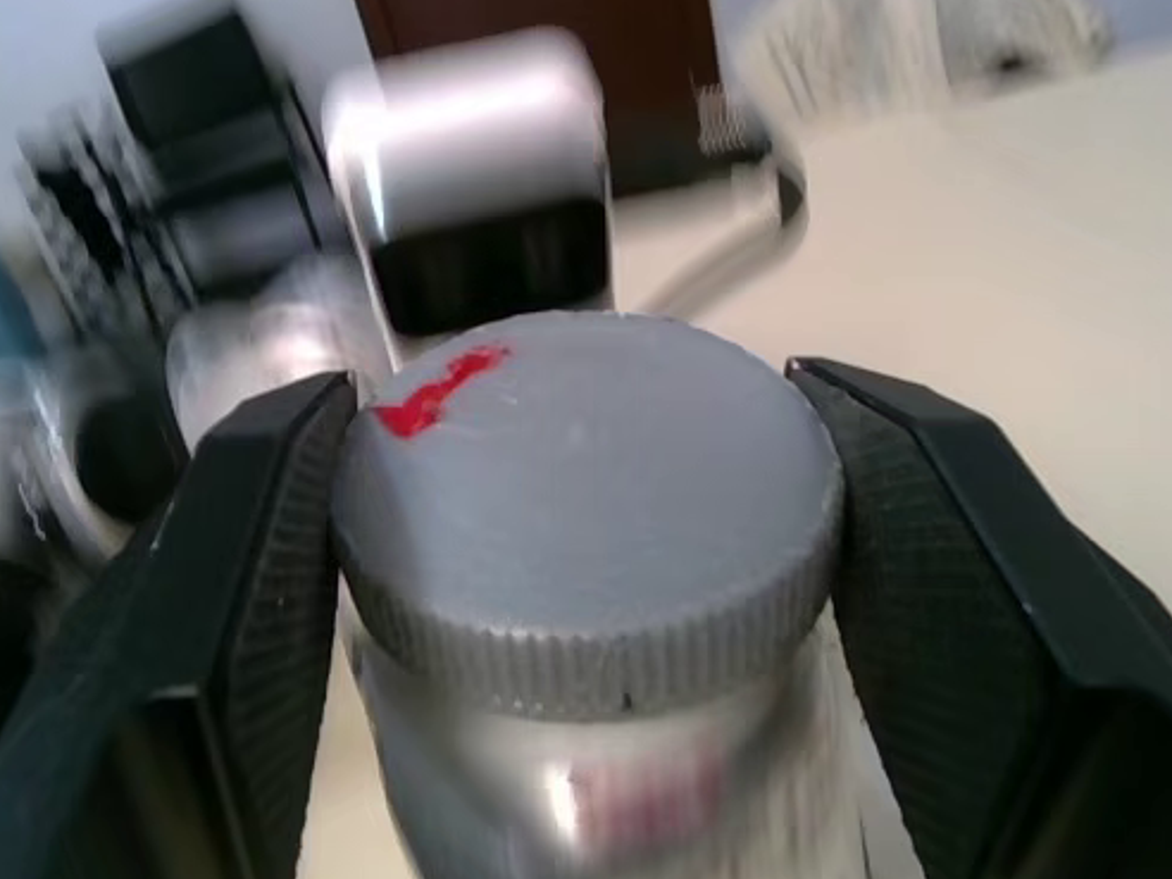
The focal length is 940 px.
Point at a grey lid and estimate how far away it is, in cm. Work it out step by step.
Location: (589, 503)
Opposite edges: (337, 515), (837, 515)
Size in pixels = 837 - 337 = 500 px
Physical size ≈ 4.5 cm
Depth = focal length × physical size / size in pixels = 940 × 4.5 / 500 = 8.5 cm
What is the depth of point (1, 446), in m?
0.294
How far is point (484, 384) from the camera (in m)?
0.099
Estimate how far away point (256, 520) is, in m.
0.072
